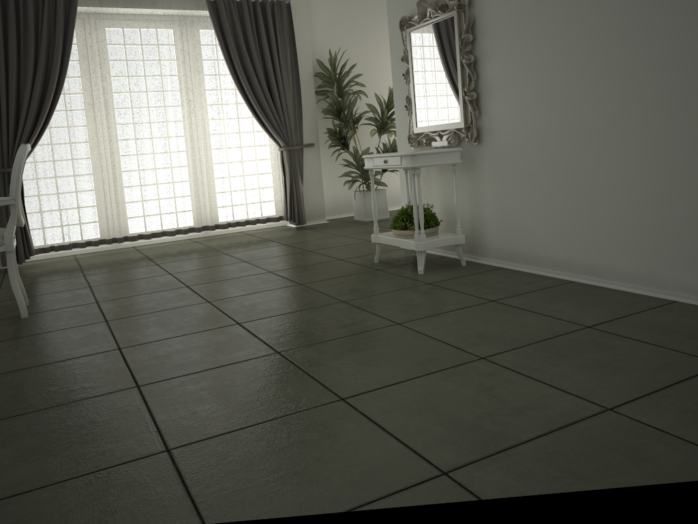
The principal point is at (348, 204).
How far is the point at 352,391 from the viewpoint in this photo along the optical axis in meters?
2.12

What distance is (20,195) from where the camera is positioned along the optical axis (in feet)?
13.1

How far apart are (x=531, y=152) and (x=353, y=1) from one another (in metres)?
4.82

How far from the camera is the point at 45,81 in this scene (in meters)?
5.75

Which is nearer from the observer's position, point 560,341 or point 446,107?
point 560,341

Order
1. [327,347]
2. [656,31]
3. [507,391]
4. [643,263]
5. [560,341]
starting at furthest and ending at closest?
[643,263] → [656,31] → [327,347] → [560,341] → [507,391]

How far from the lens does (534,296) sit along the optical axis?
318cm

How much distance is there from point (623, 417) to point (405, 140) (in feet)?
10.9

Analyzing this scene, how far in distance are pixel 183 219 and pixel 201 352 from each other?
13.0ft

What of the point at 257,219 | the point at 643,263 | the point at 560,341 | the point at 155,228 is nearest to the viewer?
the point at 560,341

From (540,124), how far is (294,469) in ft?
8.55

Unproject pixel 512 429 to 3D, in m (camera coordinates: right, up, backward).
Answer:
(0.48, -0.65, -1.75)

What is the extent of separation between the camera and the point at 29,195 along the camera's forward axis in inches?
228

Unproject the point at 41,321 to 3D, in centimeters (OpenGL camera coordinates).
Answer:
(-181, -68, -353)

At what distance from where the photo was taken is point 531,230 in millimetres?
3728

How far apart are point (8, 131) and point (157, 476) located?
16.4ft

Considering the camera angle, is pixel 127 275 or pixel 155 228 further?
pixel 155 228

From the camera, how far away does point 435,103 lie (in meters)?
4.35

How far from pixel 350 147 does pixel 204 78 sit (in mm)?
2115

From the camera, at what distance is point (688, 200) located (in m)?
2.80

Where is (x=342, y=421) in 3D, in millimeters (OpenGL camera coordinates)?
(-20, -681, -1891)

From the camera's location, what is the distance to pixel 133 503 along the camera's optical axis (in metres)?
1.53

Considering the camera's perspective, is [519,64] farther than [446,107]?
No
